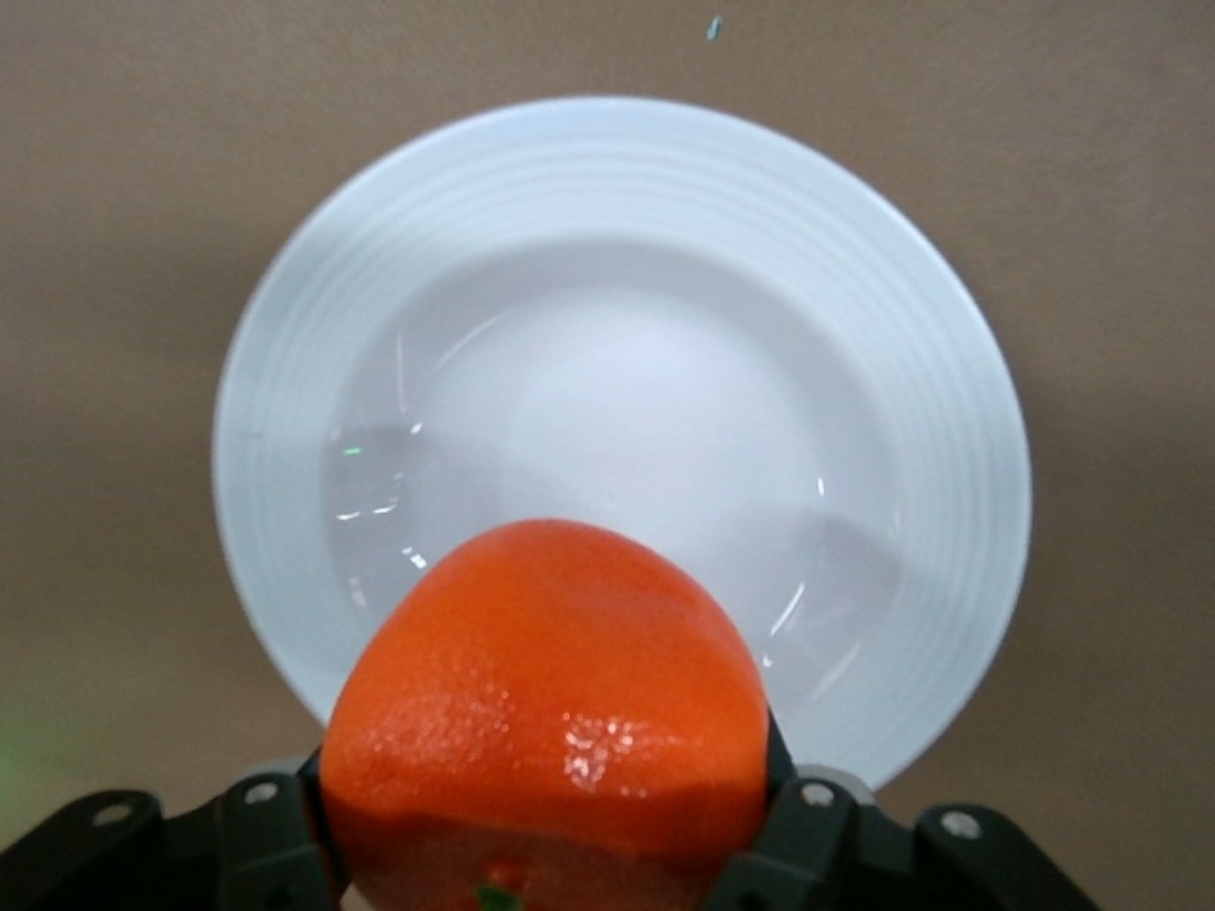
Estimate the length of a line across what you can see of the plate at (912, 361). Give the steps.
Actual size: about 20.8 cm
Edges: (223, 378), (1030, 477)
Size in the image = sqrt((1030 - 223)^2 + (477 - 378)^2) = 813 px
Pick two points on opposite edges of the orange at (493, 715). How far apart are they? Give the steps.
Actual size: about 6.9 cm
Edges: (333, 715), (766, 715)
Size in the image = 766 - 333 = 433 px
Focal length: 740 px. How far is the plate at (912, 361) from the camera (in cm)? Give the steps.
Depth = focal length * actual size / size in the image = 740 * 20.8 / 813 = 18.9 cm
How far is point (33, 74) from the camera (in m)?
0.211
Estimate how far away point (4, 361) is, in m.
0.242
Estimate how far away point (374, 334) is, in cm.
19.5
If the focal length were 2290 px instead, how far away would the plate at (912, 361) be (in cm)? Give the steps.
Depth = focal length * actual size / size in the image = 2290 * 20.8 / 813 = 58.6 cm
